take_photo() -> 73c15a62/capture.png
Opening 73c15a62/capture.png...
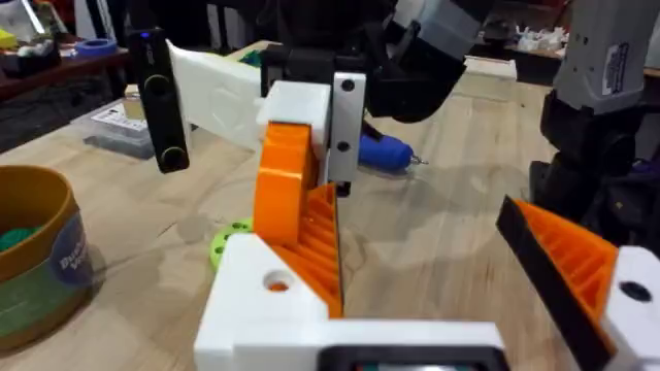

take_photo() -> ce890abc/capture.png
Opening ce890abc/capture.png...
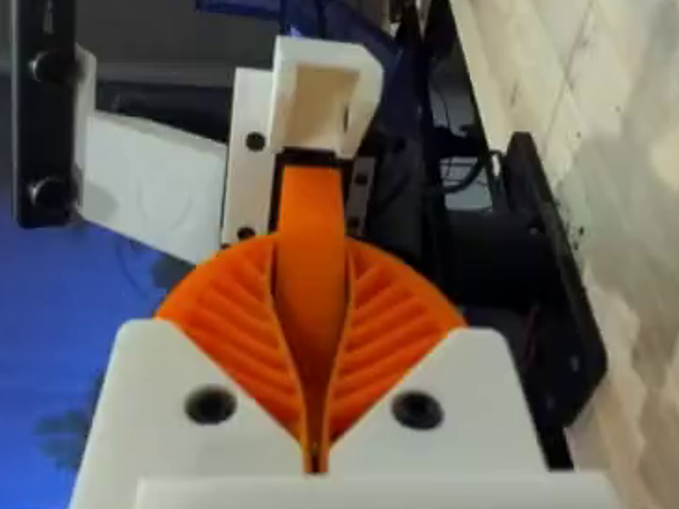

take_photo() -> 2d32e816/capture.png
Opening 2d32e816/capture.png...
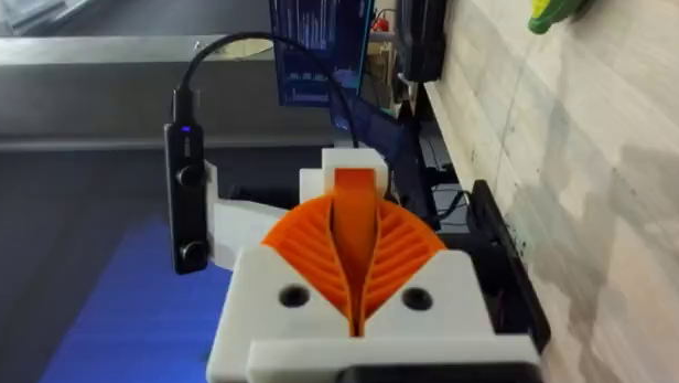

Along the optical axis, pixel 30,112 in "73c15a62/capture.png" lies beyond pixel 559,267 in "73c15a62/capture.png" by 2.18 m.
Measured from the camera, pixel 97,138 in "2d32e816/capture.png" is 2.18 m away.
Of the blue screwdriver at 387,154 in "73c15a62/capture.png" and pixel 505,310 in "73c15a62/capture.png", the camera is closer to pixel 505,310 in "73c15a62/capture.png".
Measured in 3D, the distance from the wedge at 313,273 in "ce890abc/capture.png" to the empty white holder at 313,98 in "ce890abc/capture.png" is 0.07 m.
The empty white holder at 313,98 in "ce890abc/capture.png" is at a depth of 0.22 m.
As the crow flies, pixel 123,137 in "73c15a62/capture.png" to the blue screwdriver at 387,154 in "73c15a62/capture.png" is 0.36 m.
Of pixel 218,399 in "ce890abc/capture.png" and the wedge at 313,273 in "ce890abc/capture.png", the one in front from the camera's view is pixel 218,399 in "ce890abc/capture.png".
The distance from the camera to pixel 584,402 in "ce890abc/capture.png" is 0.37 m.
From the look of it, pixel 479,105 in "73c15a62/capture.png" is 0.72 m from the camera.
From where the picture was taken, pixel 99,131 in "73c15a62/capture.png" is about 0.53 m away.
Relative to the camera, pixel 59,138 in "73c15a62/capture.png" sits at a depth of 0.55 m.
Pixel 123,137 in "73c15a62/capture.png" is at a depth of 0.51 m.
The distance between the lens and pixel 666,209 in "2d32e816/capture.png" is 0.20 m.
